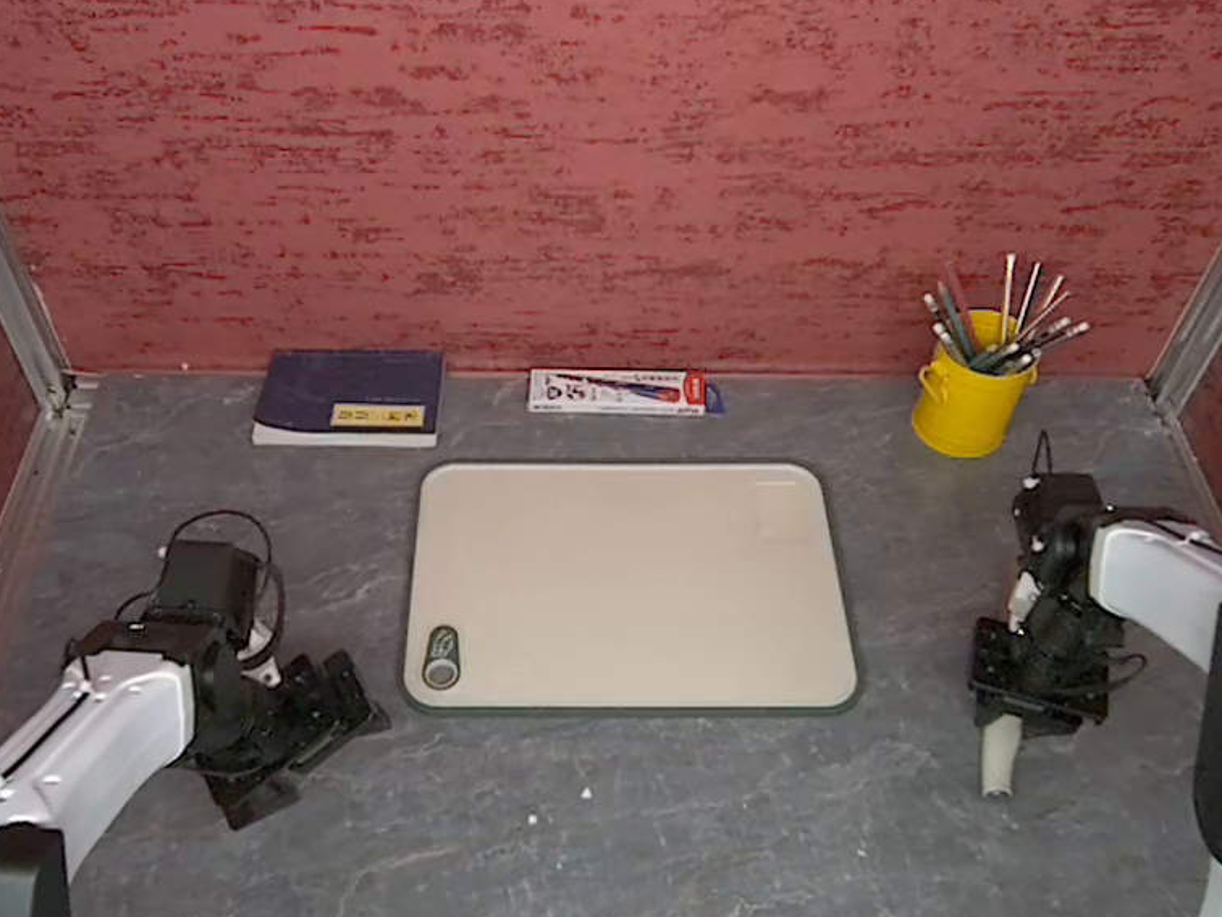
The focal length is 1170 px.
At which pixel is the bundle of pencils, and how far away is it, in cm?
(1033, 312), 110.6 cm
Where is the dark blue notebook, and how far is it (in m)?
(306, 397), 1.209 m
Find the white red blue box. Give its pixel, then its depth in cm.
(582, 390), 120.2 cm
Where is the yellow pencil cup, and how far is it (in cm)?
(965, 408), 114.1 cm
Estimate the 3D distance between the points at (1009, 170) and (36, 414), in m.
1.02
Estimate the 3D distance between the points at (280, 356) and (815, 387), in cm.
56.4
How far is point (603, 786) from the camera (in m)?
0.95
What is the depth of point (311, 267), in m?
1.16
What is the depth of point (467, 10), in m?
0.95
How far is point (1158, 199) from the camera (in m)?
1.10
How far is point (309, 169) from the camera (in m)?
1.07
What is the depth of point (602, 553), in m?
1.08
